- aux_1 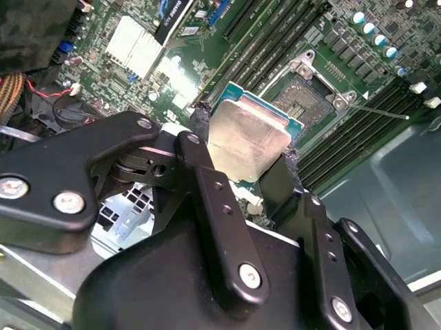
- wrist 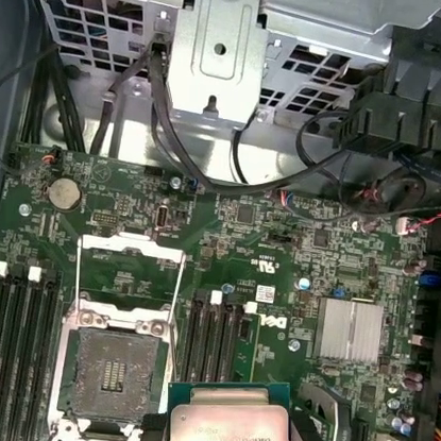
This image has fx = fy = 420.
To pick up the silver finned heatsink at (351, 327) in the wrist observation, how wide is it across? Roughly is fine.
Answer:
5 centimeters
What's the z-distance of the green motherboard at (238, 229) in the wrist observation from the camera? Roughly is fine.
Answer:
30 centimeters
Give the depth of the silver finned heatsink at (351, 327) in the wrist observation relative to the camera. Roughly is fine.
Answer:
30 centimeters
